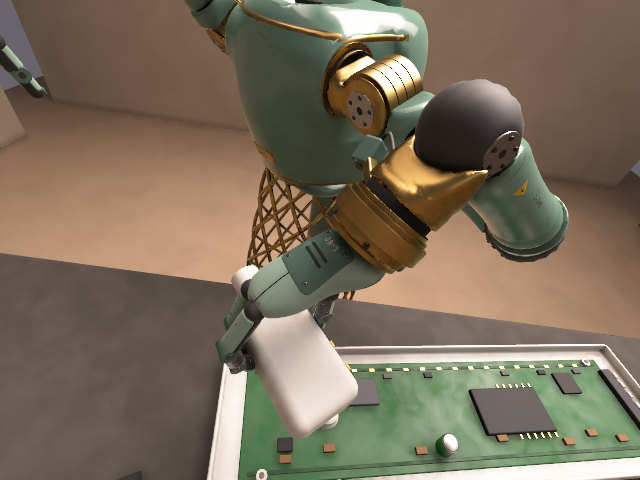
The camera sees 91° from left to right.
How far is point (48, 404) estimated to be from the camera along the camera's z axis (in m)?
0.37

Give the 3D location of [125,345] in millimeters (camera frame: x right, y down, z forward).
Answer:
(-265, 144, 428)

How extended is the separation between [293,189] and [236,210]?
41.8 cm

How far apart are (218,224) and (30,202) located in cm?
96.9

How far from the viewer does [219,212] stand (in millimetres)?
1777

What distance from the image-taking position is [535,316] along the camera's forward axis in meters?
1.51

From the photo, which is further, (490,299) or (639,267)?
(639,267)

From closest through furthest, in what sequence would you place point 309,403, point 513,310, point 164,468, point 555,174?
point 309,403, point 164,468, point 513,310, point 555,174

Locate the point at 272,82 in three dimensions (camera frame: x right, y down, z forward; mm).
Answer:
(-67, -222, 442)

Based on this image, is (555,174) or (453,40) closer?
(453,40)

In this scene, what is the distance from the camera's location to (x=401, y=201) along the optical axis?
0.557 feet

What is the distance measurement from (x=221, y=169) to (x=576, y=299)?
7.194ft

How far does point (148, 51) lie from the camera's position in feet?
7.31

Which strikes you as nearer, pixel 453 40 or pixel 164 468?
pixel 164 468

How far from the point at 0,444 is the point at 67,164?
2.11 metres

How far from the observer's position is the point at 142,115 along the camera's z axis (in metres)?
2.54

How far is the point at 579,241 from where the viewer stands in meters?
2.03

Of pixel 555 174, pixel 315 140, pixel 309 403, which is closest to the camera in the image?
pixel 309 403

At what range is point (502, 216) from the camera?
22.2 cm

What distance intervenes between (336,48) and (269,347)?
0.36 meters

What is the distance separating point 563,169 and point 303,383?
3.21 meters

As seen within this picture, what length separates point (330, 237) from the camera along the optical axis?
0.661 ft

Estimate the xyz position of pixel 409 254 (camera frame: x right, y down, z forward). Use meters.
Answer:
(0.050, 0.008, 0.175)
